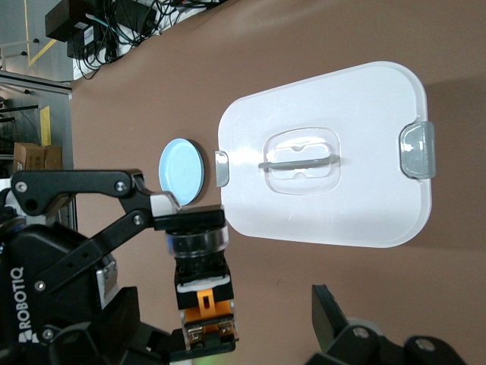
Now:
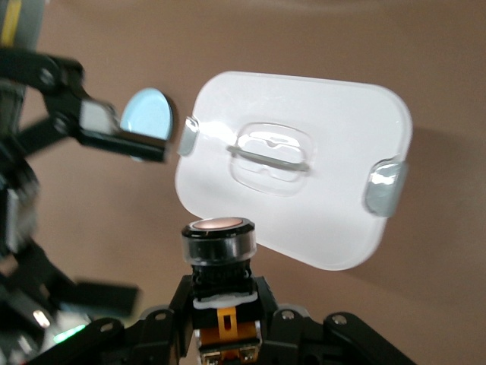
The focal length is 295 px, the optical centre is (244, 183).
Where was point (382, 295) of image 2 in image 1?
[460, 257]
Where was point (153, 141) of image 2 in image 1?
moved
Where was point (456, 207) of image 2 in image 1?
out of view
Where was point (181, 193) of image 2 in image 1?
[231, 220]
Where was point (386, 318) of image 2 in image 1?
[473, 280]
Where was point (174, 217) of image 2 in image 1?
[232, 246]
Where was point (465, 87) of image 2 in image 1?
[467, 29]
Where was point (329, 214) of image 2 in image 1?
[373, 194]
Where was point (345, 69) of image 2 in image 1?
[342, 57]
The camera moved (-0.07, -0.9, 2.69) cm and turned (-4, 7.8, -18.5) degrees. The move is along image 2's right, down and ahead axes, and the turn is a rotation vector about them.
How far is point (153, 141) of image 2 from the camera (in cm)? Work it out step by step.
In image 1: it moved, so can't triangulate
Depth by eye ~ 28.6 cm
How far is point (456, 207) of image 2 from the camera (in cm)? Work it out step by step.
In image 1: out of view, so can't triangulate
Depth by eye ~ 42.8 cm
